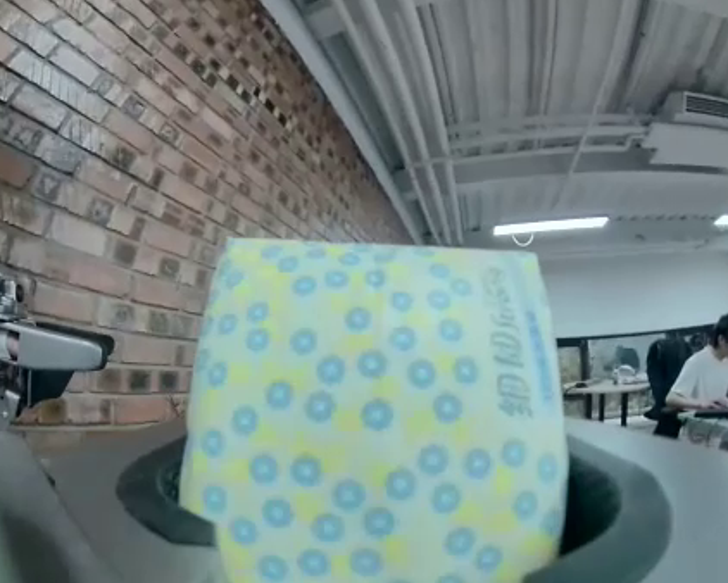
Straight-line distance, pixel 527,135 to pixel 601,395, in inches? About 113.6 in.
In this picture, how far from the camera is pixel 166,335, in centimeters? About 48.6 cm.
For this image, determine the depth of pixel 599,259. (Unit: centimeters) About 259.4 cm.
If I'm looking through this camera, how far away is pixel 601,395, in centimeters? About 220.8 cm.
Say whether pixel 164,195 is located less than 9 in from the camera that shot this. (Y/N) N.
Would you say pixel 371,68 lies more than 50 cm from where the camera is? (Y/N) Y.
